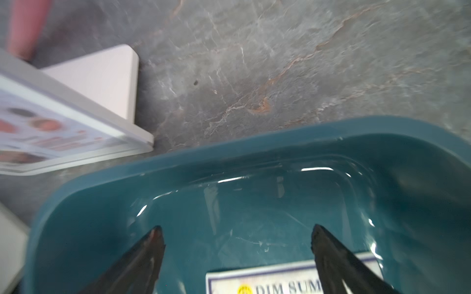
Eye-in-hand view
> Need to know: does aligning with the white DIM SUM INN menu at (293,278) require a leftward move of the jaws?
no
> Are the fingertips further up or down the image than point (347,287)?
The fingertips are further up in the image.
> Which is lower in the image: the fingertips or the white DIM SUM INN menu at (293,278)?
The white DIM SUM INN menu at (293,278) is lower in the image.
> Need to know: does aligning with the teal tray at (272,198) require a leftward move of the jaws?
no
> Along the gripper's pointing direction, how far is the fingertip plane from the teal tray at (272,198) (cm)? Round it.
Still 4 cm.
